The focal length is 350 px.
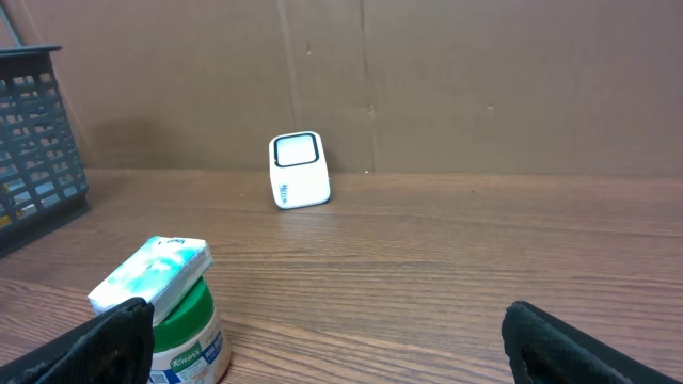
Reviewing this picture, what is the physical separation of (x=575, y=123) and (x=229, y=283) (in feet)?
1.750

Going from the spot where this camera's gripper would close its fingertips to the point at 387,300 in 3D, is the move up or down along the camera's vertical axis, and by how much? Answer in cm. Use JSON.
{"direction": "down", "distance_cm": 7.6}

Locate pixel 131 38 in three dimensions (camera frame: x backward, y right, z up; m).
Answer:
(-0.703, -0.423, 0.311)

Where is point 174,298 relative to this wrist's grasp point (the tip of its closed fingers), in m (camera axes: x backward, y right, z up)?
(-0.153, -0.118, -0.043)

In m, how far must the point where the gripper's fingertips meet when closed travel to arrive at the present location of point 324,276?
0.305

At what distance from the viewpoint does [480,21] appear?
19.38 inches

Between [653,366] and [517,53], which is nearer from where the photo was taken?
[653,366]

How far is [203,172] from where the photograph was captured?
75.9 cm

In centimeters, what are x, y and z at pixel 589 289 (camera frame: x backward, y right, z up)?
(-33.0, 24.2, -9.5)

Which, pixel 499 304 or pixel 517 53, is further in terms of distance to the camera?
pixel 517 53

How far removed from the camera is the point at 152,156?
83.1 centimetres

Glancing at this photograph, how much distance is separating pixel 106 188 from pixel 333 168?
1.623ft

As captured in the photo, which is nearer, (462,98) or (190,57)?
(462,98)

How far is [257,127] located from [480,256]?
1.593 feet

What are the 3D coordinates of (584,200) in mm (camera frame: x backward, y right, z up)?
(-476, 341, -13)

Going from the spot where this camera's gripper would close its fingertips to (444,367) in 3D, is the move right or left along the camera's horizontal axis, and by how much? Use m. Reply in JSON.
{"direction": "right", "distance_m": 0.085}

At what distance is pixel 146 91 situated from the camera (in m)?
0.749

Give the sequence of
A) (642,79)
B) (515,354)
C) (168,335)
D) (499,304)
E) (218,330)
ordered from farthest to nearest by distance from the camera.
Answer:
(642,79) > (499,304) > (218,330) > (168,335) > (515,354)

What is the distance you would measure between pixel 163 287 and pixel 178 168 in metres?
0.642

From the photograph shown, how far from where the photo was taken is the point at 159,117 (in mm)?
769

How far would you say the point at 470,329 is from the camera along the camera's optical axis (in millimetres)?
306

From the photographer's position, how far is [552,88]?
49.9 centimetres

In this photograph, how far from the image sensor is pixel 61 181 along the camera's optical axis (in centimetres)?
57.6

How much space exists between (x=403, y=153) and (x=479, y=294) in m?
0.325

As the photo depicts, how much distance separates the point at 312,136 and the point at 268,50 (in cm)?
17.6

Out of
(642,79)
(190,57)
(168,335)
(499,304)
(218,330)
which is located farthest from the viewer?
(190,57)

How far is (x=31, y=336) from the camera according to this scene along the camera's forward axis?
0.360 metres
